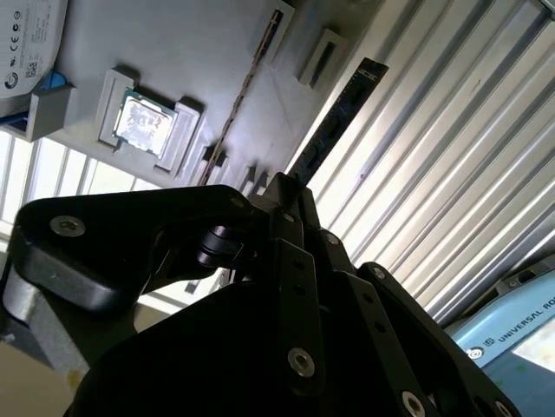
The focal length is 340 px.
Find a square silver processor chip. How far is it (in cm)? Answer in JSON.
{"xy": [145, 122], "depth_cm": 23.5}
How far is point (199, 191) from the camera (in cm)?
10.5
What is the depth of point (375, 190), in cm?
28.0
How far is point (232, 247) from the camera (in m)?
0.11
